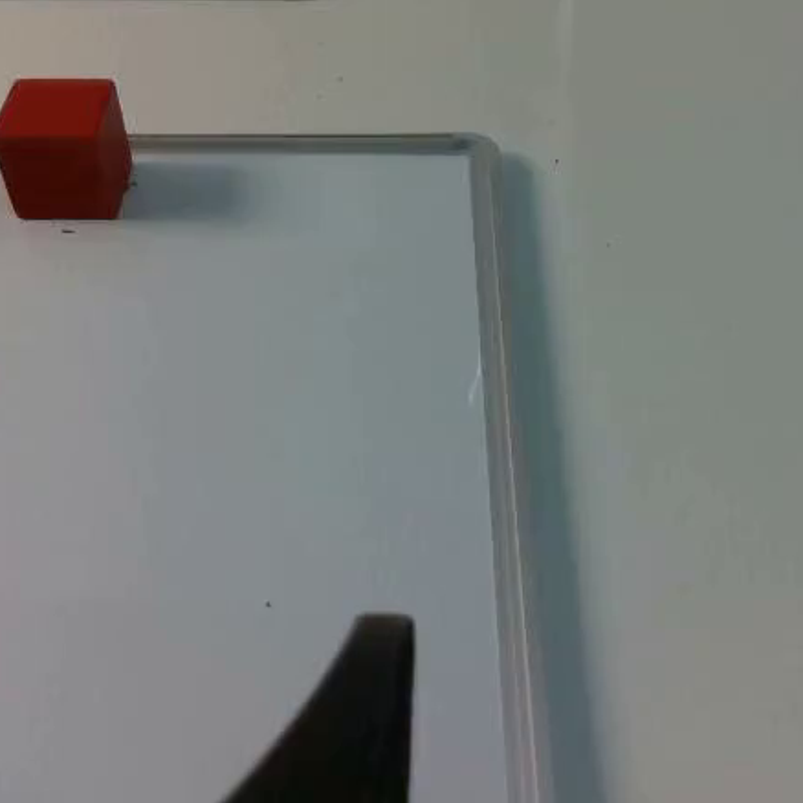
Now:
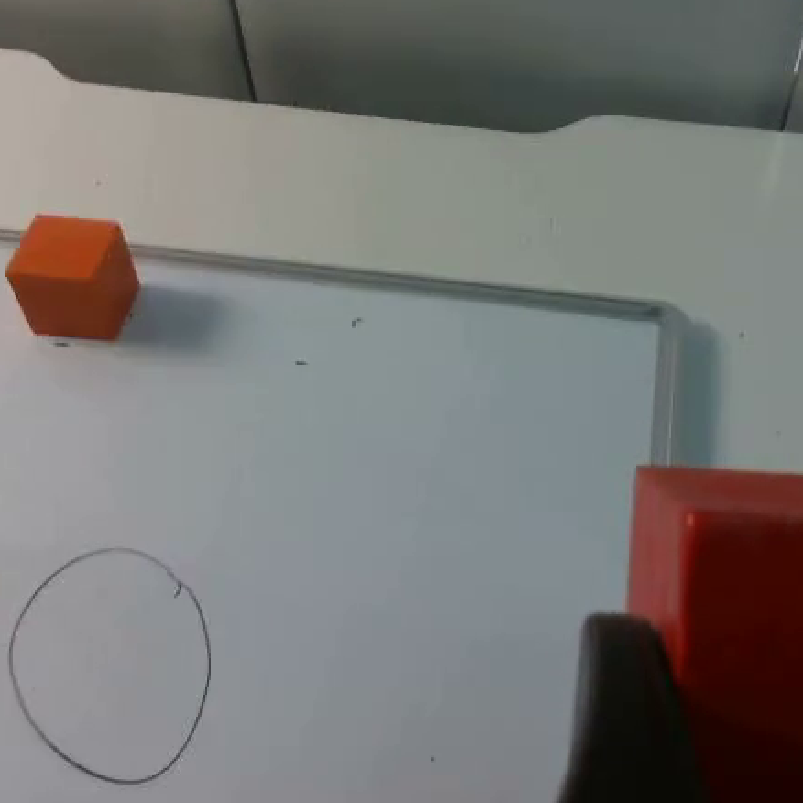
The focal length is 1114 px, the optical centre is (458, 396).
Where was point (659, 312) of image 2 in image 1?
[467, 144]
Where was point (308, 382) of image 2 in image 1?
[80, 251]
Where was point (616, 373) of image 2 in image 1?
[430, 206]
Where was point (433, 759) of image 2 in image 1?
[271, 608]
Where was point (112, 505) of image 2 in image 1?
out of view
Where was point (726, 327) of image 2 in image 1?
[540, 154]
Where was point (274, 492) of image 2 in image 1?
[48, 364]
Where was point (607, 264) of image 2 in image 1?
[406, 111]
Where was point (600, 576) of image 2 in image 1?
[438, 399]
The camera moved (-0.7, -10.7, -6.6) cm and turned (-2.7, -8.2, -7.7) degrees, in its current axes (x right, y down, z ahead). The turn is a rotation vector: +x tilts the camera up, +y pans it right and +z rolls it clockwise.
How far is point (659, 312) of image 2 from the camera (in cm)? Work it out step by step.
In image 1: (467, 144)
Lens distortion: small
With the camera's turn undone = (467, 144) rotated by (2.7, 8.2, 7.7) degrees = (667, 99)
Shift in y = 99 − 312 = -213 px
Pixels from centre = 99 − 396 = -297 px
Depth = (focal length × move down − pixels from centre × move ahead) ÷ shift = (1114 × (-10.7) − (-297) × (-6.6)) ÷ (-213) = (-11919.8 − 1960.2) ÷ (-213) = -13880 ÷ (-213) = 65.2 cm
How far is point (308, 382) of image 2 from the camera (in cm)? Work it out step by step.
In image 1: (80, 251)
Lens distortion: small
With the camera's turn undone = (80, 251) rotated by (2.7, 8.2, 7.7) degrees = (273, 166)
Shift in y = 166 − 382 = -216 px
Pixels from centre = 166 − 396 = -230 px
Depth = (focal length × move down − pixels from centre × move ahead) ÷ shift = (1114 × (-10.7) − (-230) × (-6.6)) ÷ (-216) = (-11919.8 − 1518) ÷ (-216) = -13437.8 ÷ (-216) = 62.2 cm
